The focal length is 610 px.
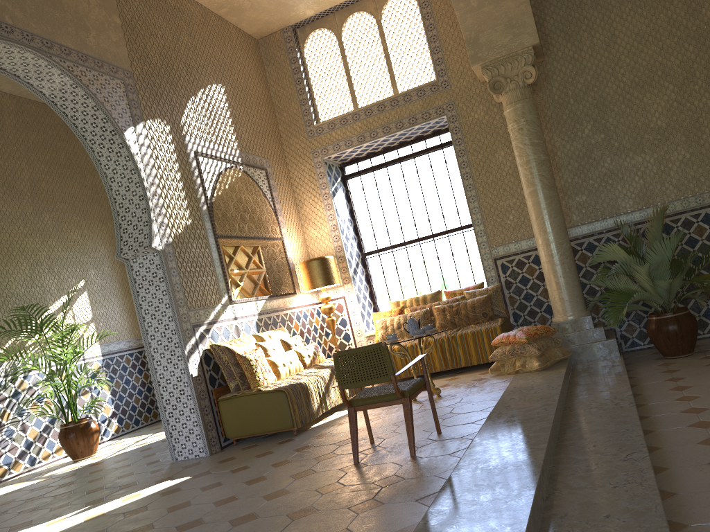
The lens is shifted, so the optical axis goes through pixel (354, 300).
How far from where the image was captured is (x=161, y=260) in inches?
354

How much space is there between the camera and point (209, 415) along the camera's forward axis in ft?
30.1

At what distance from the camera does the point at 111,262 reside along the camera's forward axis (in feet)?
49.8

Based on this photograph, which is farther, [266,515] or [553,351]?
[553,351]

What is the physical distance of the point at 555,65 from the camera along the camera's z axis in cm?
1154

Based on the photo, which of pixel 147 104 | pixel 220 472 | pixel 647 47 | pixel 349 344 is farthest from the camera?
pixel 349 344

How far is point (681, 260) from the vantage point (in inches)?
392

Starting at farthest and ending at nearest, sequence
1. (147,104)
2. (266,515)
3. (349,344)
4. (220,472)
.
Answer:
(349,344) > (147,104) > (220,472) > (266,515)

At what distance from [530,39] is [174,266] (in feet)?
23.4

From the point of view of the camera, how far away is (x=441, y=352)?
1132cm

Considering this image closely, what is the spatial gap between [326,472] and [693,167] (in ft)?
28.6

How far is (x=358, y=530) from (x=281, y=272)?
842 cm

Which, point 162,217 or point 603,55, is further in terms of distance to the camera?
point 603,55

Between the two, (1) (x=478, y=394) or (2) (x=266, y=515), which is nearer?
(2) (x=266, y=515)

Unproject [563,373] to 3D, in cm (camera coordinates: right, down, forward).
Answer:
(301, 106, 888)

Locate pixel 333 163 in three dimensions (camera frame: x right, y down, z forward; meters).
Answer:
(-0.49, -3.09, 13.89)

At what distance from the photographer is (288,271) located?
12.6 m

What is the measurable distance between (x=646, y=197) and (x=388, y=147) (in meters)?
5.49

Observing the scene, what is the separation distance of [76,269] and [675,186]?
1259 centimetres

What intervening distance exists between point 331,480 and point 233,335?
4.69 metres

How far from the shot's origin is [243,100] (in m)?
12.5

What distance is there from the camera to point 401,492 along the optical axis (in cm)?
520

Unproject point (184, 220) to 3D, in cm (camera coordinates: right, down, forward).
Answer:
(-270, -126, 973)
